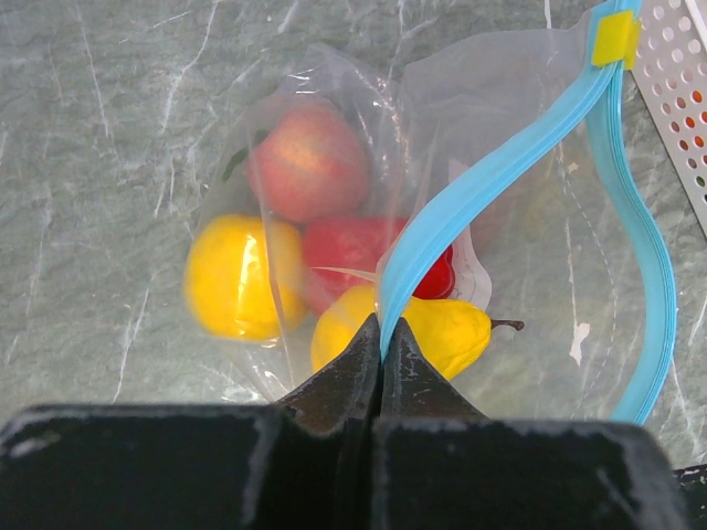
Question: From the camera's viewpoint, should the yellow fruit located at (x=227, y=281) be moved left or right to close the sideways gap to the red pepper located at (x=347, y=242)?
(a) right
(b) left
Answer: a

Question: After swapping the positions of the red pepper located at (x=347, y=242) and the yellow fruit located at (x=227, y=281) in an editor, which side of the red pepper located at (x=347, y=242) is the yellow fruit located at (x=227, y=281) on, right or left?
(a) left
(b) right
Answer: b

